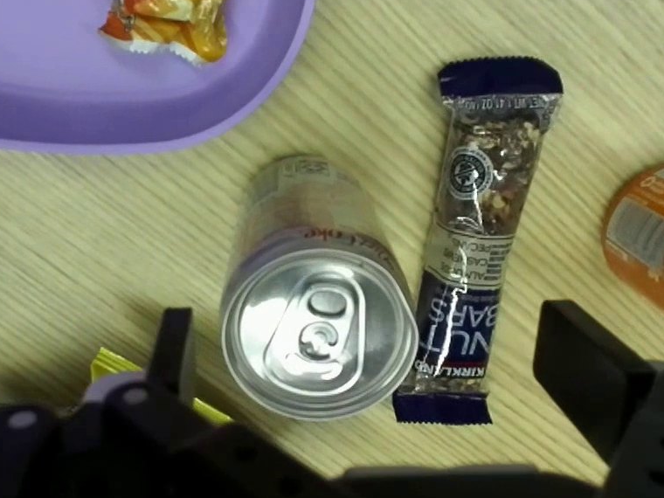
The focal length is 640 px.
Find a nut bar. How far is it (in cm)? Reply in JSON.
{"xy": [475, 238], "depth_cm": 25.0}
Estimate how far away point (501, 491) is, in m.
0.088
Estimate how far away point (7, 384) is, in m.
0.310
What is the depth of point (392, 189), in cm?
26.7
